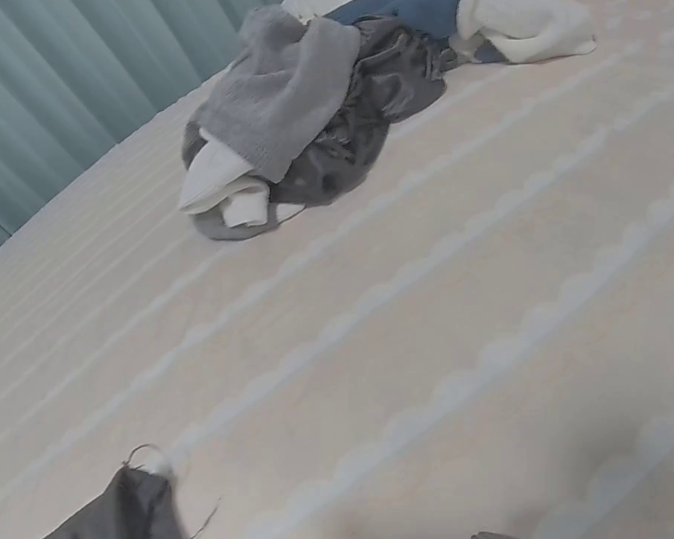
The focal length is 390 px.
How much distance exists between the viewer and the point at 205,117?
1.014 ft

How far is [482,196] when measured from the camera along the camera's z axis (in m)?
0.263

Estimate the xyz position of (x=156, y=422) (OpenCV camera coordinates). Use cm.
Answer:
(-11.9, 9.8, 22.3)

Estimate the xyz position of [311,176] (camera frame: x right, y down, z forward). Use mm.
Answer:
(-19, -73, 306)

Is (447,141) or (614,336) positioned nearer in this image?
(614,336)

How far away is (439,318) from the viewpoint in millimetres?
206

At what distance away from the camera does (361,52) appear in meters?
0.357

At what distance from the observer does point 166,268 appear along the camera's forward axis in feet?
1.174

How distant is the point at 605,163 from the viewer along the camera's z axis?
24.3 cm

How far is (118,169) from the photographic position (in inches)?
31.39

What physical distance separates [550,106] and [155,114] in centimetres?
141.5

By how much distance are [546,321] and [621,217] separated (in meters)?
0.091

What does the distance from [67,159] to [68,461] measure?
1.449m

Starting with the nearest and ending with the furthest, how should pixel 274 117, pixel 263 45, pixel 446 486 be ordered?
pixel 446 486 → pixel 274 117 → pixel 263 45

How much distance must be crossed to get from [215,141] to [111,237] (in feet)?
0.963

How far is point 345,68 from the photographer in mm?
338

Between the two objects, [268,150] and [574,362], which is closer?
[574,362]

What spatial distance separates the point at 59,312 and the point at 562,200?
0.530 m

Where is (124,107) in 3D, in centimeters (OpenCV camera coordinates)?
(-75.6, -63.2, 128.8)

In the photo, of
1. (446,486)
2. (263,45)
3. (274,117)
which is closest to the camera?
(446,486)

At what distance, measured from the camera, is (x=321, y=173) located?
1.002ft

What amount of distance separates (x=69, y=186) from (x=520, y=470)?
1307 mm

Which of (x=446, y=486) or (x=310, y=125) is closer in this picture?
(x=446, y=486)
